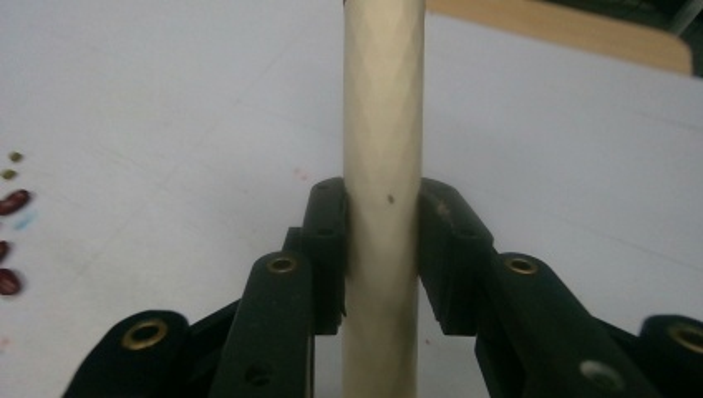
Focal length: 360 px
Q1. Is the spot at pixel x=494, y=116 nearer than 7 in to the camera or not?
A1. No

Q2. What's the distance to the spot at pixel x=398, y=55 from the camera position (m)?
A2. Approximately 0.086 m

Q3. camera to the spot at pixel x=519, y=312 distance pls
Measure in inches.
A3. Approximately 2.4 in

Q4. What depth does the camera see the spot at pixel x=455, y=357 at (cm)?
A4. Approximately 15.0 cm

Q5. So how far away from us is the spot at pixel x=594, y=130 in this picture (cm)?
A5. Approximately 22.2 cm

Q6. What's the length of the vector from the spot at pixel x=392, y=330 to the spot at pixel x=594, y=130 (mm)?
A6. Approximately 204 mm

